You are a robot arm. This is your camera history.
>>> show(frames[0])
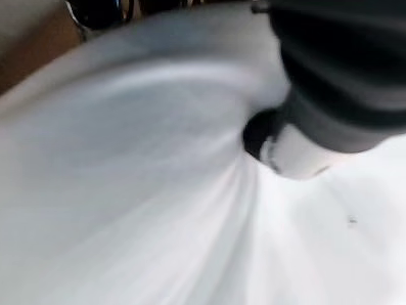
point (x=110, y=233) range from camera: 11.1 cm
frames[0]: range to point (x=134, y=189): 11.6 cm
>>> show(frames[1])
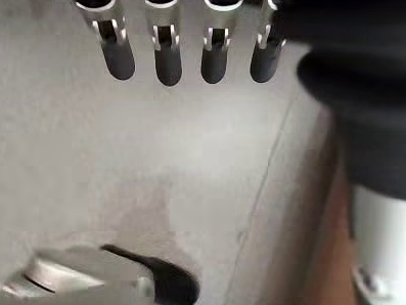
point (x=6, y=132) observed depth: 64.6 cm
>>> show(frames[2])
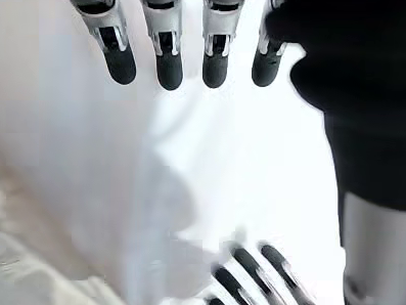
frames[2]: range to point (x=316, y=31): 7.1 cm
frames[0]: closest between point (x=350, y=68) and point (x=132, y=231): point (x=350, y=68)
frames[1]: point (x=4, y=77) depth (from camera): 67.5 cm
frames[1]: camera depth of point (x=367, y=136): 9.1 cm
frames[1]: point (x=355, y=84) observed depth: 8.5 cm
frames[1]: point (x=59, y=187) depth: 62.1 cm
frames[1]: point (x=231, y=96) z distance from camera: 67.0 cm
